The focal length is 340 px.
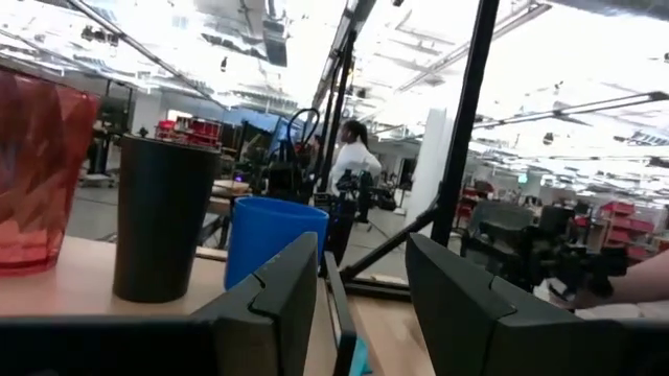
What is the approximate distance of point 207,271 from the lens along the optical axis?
1.183ft

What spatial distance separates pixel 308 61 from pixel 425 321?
561.3 cm

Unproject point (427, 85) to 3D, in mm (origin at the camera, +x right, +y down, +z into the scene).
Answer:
(1447, -1698, 5412)

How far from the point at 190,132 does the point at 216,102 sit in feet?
2.088

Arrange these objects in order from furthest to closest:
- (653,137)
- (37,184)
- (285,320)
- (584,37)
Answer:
1. (653,137)
2. (584,37)
3. (37,184)
4. (285,320)

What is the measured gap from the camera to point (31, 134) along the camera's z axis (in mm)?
257

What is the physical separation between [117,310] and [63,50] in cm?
625.7

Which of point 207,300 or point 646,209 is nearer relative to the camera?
point 207,300

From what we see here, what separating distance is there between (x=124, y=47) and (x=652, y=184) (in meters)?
8.068

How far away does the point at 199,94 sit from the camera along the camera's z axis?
211.96 inches

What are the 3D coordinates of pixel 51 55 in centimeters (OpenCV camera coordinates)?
(-404.2, -191.8, 474.8)

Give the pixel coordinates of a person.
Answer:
(353,166)

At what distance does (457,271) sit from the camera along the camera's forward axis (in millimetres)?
78

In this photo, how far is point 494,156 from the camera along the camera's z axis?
214.33 inches

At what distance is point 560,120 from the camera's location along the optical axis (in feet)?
16.650

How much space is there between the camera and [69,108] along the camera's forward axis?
0.899ft

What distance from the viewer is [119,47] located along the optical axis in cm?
506.3
